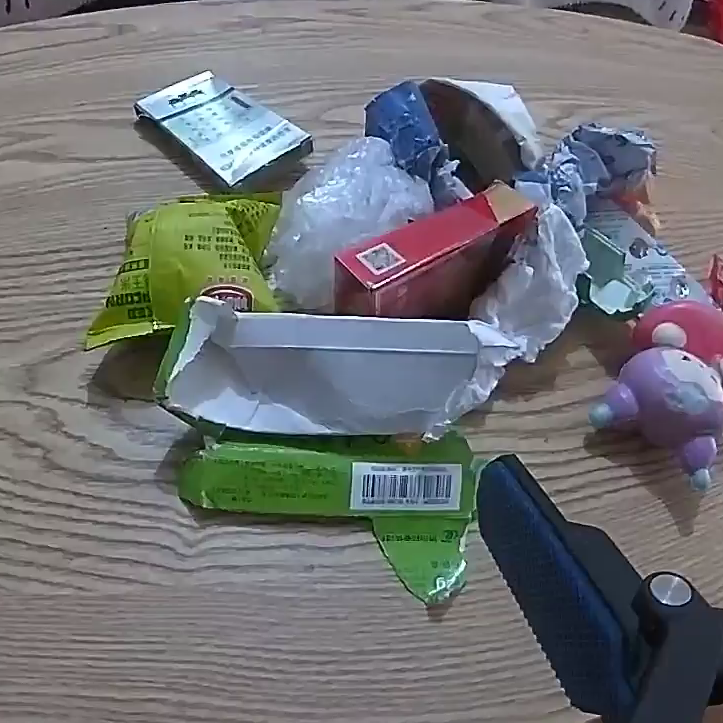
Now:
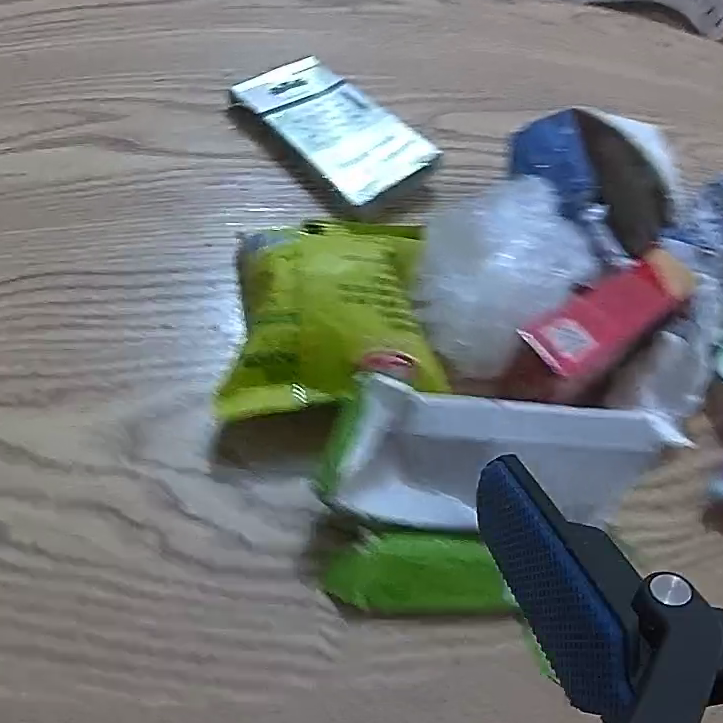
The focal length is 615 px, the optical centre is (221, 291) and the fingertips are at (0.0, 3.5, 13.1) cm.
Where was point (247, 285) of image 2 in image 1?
[127, 251]
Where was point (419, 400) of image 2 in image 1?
[236, 316]
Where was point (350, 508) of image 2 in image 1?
[189, 415]
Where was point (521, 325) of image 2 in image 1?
[340, 252]
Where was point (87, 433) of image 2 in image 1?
out of view
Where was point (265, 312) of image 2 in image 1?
[127, 262]
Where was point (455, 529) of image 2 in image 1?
[290, 436]
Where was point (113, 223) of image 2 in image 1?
[34, 216]
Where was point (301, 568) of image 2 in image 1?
[160, 477]
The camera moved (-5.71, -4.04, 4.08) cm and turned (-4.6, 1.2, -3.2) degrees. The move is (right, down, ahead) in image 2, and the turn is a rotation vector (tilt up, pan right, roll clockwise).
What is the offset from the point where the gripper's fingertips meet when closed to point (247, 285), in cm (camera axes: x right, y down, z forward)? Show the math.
In image 1: (127, 251)
Lens distortion: small
Corrected for the turn = (127, 251) rotated by (4.6, -1.2, 3.2) degrees = (117, 195)
Parallax in x = 117 - 247 = -130 px
Pixels from centre = 117 - 221 = -104 px
Depth = (focal length · move right - pixels from centre · move ahead) / parallax = (615 · (-5.71) - (-104) · 4.08) / (-130) = (-3511.65 - (-424.32)) / (-130) = -3087.33 / (-130) = 23.7 cm
Right of the camera = (x - centre x) · depth / focal length = (247 - 221) · 23.7 / 615 = 1.0 cm
Down from the camera = (y - centre y) · depth / focal length = (285 - 291) · 23.7 / 615 = -0.2 cm
From the fingertips = (right, down, depth) - fingertips = (1.0, -0.2, 23.7) - (0.0, 3.5, 13.1) = (1.0, -3.7, 10.6) cm
Between the fingers? no
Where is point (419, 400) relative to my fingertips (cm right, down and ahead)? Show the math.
In image 1: (236, 316)
Lens distortion: small
Corrected for the turn = (236, 316) rotated by (4.6, -1.2, 3.2) degrees = (223, 267)
Parallax in x = 223 - 419 = -196 px
Pixels from centre = 223 - 221 = 2 px
Depth = (focal length · move right - pixels from centre · move ahead) / parallax = (615 · (-5.71) - 2 · 4.08) / (-196) = (-3511.65 - 8.16) / (-196) = -3519.81 / (-196) = 18.0 cm
Right of the camera ≈ 6.1 cm
Down from the camera ≈ 3.3 cm
From the fingertips = (right, down, depth) - fingertips = (6.1, 3.3, 18.0) - (0.0, 3.5, 13.1) = (6.1, -0.2, 4.9) cm
Between the fingers? no
